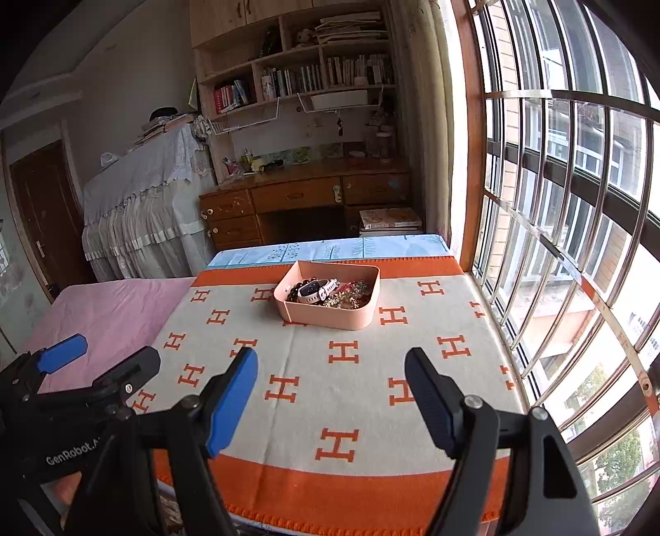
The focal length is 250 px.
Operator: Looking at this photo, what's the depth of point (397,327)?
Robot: 0.399 m
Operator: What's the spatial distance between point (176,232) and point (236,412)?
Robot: 1.566 m
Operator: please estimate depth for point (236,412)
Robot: 0.087 m
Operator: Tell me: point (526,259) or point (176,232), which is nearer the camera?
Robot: point (526,259)
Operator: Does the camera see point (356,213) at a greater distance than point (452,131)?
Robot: yes
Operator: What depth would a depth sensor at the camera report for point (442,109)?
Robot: 0.553 m
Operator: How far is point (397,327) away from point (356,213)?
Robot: 0.957 m
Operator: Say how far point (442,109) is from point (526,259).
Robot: 0.510 m
